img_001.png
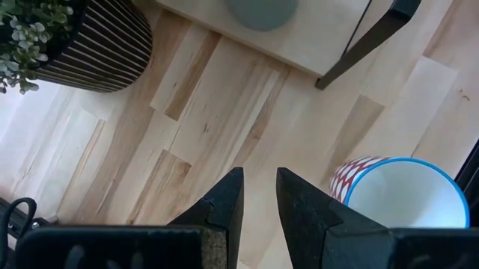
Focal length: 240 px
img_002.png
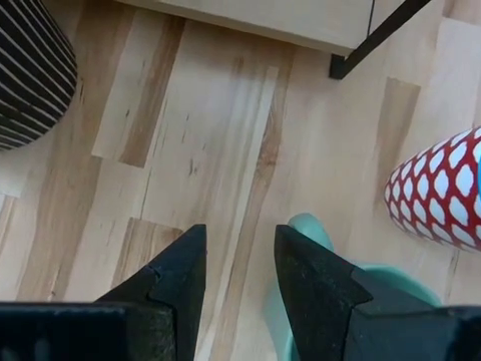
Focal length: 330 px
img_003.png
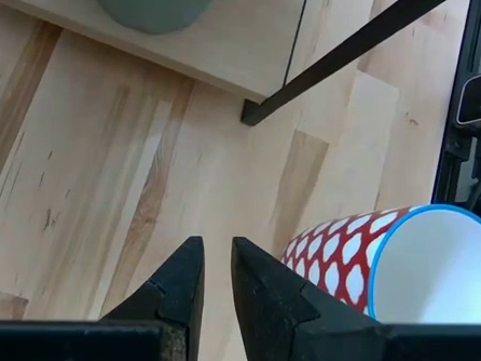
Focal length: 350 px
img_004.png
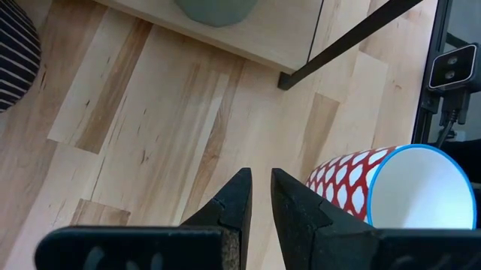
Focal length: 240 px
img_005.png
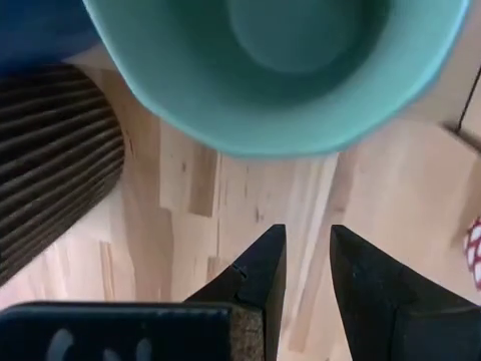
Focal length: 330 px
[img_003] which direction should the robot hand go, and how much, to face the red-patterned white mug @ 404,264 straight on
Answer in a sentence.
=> The move is 11.7 cm right and 5.5 cm down.
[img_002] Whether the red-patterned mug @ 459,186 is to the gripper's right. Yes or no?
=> Yes.
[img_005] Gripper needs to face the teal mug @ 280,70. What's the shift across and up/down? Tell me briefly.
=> 1.1 cm left and 5.3 cm up, roughly.
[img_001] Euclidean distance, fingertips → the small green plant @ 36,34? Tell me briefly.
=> 18.7 cm.
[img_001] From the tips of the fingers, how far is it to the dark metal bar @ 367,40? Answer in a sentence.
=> That's about 10.2 cm.
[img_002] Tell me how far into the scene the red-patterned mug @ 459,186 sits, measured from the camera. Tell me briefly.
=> Somewhere near 17.8 cm.
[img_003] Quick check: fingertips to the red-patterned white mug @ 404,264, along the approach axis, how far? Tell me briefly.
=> About 8.3 cm.
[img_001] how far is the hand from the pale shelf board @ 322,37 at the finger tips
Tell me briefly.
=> About 19.3 cm.
